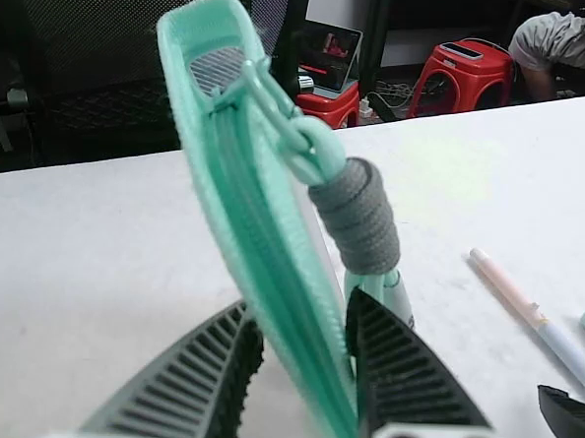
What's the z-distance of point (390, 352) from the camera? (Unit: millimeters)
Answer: 107 millimeters
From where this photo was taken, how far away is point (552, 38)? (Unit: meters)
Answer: 1.500 meters
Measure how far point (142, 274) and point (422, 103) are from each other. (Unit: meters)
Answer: 2.010 meters
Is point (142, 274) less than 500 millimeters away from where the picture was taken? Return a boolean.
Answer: true
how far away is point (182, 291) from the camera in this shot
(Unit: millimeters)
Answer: 332 millimeters
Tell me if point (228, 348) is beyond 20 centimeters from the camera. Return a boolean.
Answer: false
